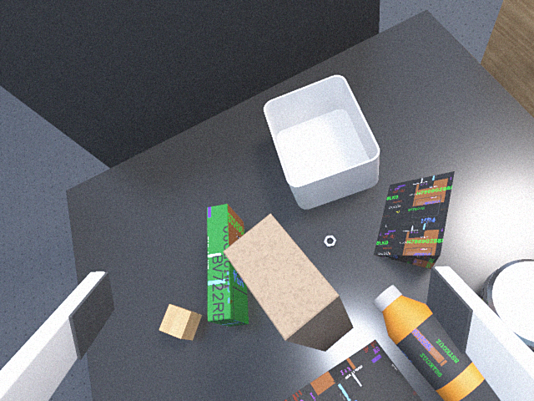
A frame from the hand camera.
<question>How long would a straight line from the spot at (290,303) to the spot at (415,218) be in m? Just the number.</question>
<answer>0.246</answer>
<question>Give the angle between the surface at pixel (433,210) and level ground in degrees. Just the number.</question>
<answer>43</answer>
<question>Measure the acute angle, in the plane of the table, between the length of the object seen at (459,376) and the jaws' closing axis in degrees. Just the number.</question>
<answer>54</answer>
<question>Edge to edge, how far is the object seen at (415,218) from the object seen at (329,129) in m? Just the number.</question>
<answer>0.016</answer>
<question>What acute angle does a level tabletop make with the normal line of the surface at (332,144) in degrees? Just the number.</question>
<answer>90</answer>
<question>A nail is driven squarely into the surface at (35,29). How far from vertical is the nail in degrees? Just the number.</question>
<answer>90</answer>
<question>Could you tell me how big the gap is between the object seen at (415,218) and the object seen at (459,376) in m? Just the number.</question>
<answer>0.035</answer>
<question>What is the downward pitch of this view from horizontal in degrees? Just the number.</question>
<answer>62</answer>
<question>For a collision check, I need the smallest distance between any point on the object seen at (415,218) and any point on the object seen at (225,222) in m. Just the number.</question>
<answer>0.161</answer>
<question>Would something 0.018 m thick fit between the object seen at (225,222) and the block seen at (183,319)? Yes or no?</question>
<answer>yes</answer>
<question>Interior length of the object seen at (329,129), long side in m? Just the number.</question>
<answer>0.133</answer>
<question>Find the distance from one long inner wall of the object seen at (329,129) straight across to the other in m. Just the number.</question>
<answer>0.109</answer>
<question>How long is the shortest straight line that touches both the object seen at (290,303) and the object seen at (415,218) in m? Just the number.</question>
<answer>0.074</answer>
